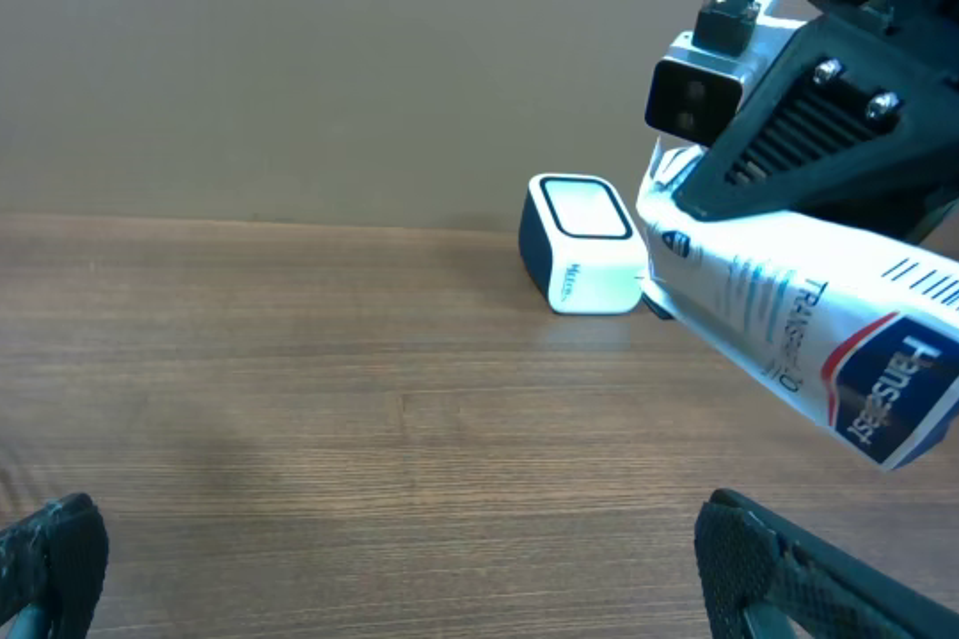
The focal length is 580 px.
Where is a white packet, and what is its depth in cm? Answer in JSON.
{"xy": [823, 302], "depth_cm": 14.7}
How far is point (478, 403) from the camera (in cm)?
39.1
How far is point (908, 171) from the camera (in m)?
0.17
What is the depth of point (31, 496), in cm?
29.3
